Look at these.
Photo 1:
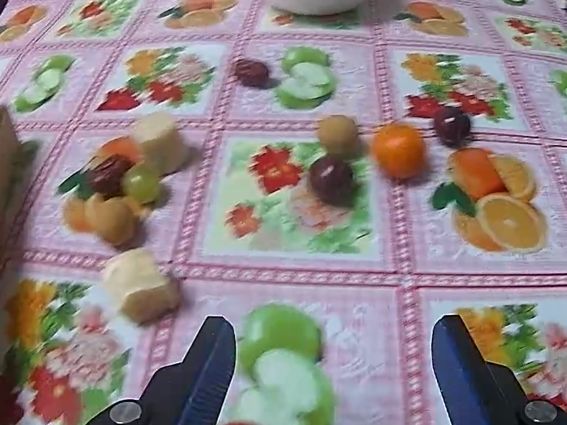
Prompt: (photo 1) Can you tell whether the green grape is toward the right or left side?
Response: Left

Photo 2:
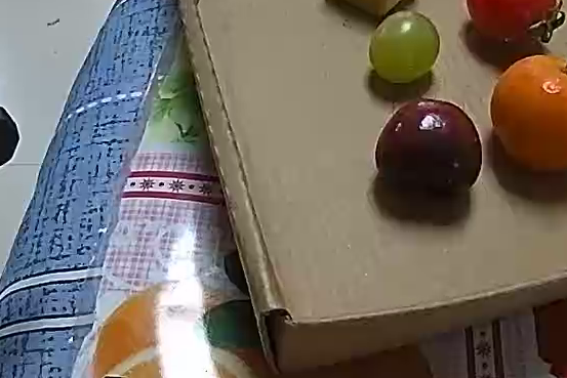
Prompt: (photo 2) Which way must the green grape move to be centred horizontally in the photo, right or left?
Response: Left

